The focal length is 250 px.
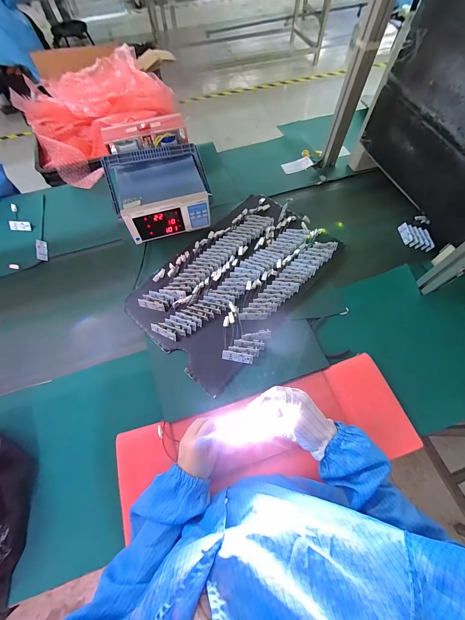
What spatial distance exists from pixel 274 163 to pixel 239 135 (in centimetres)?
160.5

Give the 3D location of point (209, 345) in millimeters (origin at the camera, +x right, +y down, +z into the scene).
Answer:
(-51, 79, 554)

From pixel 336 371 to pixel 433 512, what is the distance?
1035 millimetres

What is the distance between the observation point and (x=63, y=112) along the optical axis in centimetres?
90.7

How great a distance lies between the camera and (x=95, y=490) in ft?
1.919

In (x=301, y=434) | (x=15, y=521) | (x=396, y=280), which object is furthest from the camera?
(x=396, y=280)

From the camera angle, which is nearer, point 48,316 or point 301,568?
point 301,568

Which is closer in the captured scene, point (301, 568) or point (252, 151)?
point (301, 568)

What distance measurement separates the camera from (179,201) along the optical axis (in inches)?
25.12

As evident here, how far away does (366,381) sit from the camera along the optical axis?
0.524 meters

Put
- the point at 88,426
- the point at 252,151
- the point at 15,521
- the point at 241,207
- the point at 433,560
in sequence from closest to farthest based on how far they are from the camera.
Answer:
the point at 433,560
the point at 15,521
the point at 88,426
the point at 241,207
the point at 252,151

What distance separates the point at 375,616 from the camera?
169 mm

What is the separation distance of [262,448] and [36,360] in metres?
0.778

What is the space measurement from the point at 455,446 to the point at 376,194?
1127mm

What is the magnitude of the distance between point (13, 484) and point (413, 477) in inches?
54.47

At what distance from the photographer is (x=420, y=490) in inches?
41.69

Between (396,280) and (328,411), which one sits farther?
(396,280)

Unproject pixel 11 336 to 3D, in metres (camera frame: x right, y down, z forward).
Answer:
(-0.623, 0.074, 0.705)

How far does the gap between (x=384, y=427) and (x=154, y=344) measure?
0.501 meters

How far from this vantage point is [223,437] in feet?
1.402

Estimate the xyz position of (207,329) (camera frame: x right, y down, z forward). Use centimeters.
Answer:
(-5.7, 4.5, 57.0)

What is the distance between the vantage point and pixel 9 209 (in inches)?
30.84

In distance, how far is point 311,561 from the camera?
212mm
